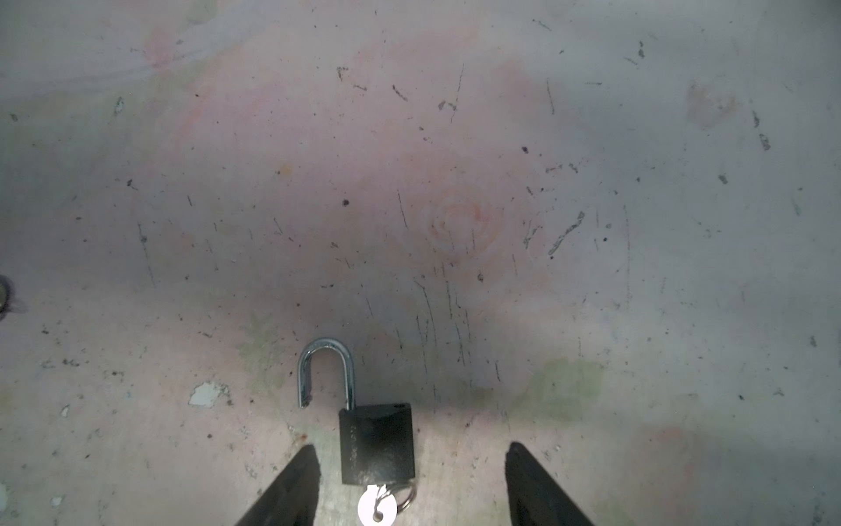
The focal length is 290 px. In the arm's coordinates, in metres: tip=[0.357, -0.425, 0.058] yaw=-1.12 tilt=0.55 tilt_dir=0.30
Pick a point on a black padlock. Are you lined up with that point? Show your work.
Black padlock: pixel (376, 444)
Spot straight below the gripper: (398, 417)
Offset right in the image ≈ -0.010 m
Offset up in the image ≈ -0.009 m
Image right, in the arm's axes = (cos(yaw), sin(yaw)) = (cos(-1.12), sin(-1.12)) = (0.436, -0.900)
Image up, in the arm's axes = (-sin(yaw), cos(yaw)) = (0.900, 0.436)
Move = offset right * image right + offset up * image up = -0.010 * (0.436, -0.900) + (-0.009) * (0.900, 0.436) = (-0.012, 0.005) m
New position = tip + move = (0.357, -0.425) + (-0.012, 0.005) = (0.345, -0.420) m
Distance to move = sqrt((-0.012)^2 + 0.005^2) = 0.013 m
Lined up (within 0.02 m)? 0.013 < 0.02, so yes
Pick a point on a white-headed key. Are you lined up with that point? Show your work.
White-headed key: pixel (376, 509)
Spot straight below the gripper: (398, 417)
Offset right in the image ≈ -0.009 m
Offset up in the image ≈ -0.039 m
Image right, in the arm's axes = (cos(yaw), sin(yaw)) = (cos(-1.12), sin(-1.12)) = (0.436, -0.900)
Image up, in the arm's axes = (-sin(yaw), cos(yaw)) = (0.900, 0.436)
Move = offset right * image right + offset up * image up = -0.009 * (0.436, -0.900) + (-0.039) * (0.900, 0.436) = (-0.039, -0.009) m
New position = tip + move = (0.357, -0.425) + (-0.039, -0.009) = (0.318, -0.434) m
Distance to move = sqrt((-0.039)^2 + (-0.009)^2) = 0.040 m
Lined up (within 0.02 m)? 0.040 >= 0.02, so no
